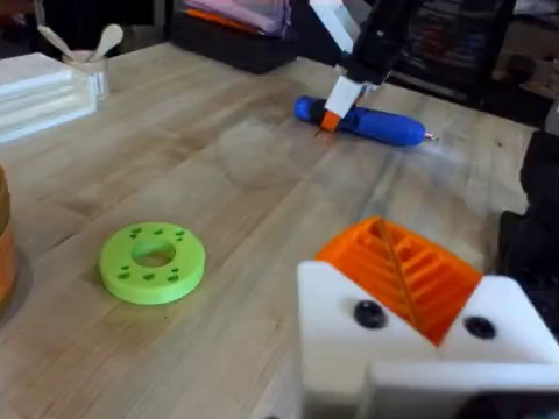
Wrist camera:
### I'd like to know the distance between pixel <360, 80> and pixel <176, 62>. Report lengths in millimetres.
distance from pixel <360, 80> to pixel <176, 62> is roughly 405 mm

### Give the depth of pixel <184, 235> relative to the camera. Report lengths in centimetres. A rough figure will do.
The depth of pixel <184, 235> is 39 cm.

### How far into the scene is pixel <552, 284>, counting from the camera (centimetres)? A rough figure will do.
The camera sees pixel <552, 284> at a depth of 41 cm.

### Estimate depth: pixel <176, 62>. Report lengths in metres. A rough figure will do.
Pixel <176, 62> appears at a camera distance of 0.82 m.

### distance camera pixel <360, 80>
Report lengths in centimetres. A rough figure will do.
From where the picture was taken, pixel <360, 80> is about 58 cm away.

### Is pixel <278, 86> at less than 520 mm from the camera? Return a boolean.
false

